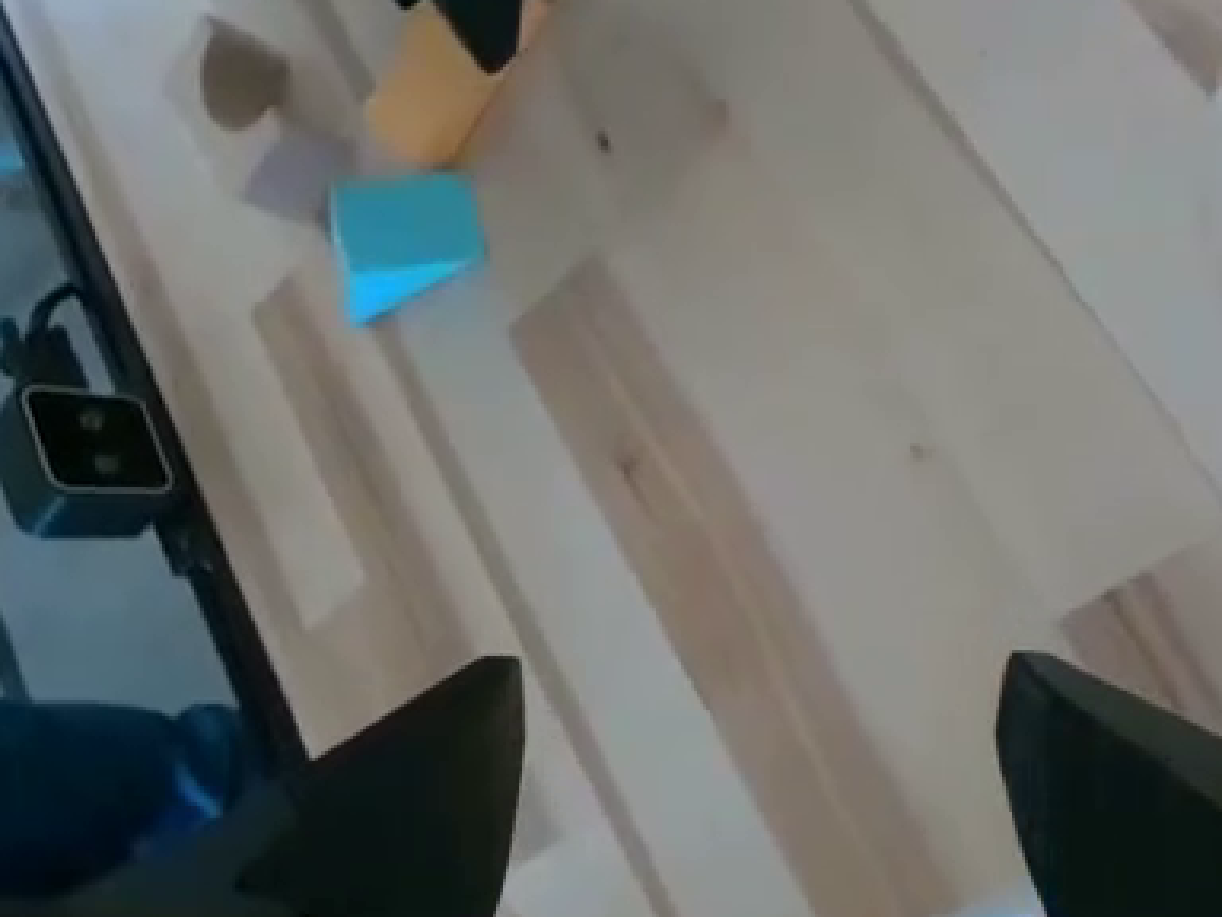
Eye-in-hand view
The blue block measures 4.3 centimeters across.
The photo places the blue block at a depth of 31.0 centimeters.
